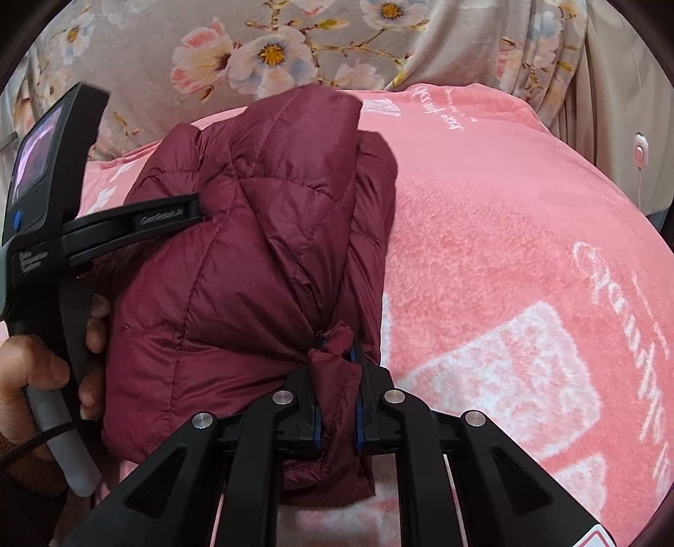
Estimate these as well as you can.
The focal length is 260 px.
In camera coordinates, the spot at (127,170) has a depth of 493 millimetres.
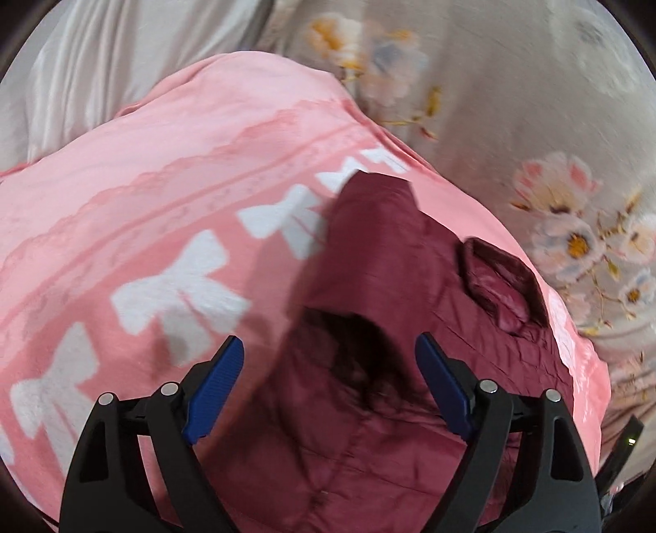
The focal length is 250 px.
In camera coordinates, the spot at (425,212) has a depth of 405 millimetres.
